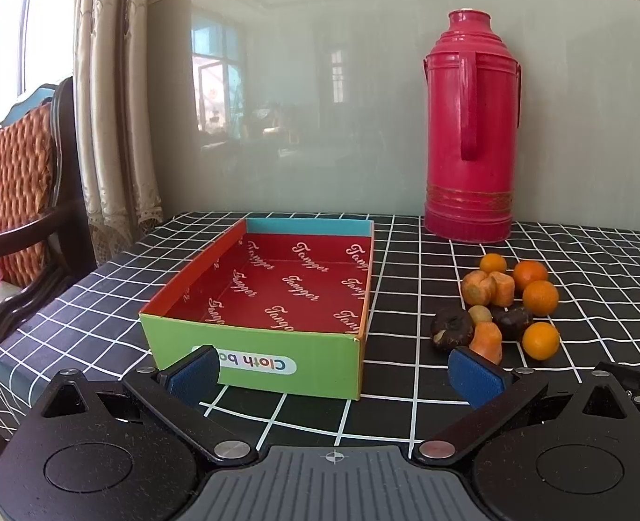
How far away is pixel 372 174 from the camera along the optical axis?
0.622 m

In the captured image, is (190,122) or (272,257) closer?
(272,257)

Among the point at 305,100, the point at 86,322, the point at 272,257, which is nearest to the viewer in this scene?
the point at 86,322

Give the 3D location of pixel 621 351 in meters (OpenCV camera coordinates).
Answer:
(0.272, 0.082, 0.220)

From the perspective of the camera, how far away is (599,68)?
0.420 meters

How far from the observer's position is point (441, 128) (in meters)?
0.450

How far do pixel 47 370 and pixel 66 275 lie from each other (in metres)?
0.556

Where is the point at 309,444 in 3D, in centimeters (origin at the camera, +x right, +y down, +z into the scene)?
(-0.7, 11.3, 19.3)

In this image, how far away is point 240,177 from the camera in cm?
68.8

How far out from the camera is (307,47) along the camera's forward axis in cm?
56.2

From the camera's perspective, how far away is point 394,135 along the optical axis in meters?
0.586

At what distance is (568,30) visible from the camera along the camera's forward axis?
0.412 m

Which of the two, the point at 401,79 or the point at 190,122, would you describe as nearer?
the point at 401,79

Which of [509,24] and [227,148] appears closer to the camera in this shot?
[509,24]

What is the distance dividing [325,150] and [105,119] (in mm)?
446

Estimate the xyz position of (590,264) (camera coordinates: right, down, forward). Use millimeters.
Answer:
(378, 4, 383)

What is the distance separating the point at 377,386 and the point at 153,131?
72.9cm

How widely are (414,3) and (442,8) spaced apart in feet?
0.170

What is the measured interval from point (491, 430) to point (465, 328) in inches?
8.45

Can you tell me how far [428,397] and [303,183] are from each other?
51.2 centimetres

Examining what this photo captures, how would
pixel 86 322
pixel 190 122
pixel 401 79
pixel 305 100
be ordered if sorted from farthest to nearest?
pixel 190 122 > pixel 305 100 > pixel 401 79 > pixel 86 322

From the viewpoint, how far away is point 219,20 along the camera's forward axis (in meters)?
0.572

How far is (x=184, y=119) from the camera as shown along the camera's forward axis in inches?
26.37
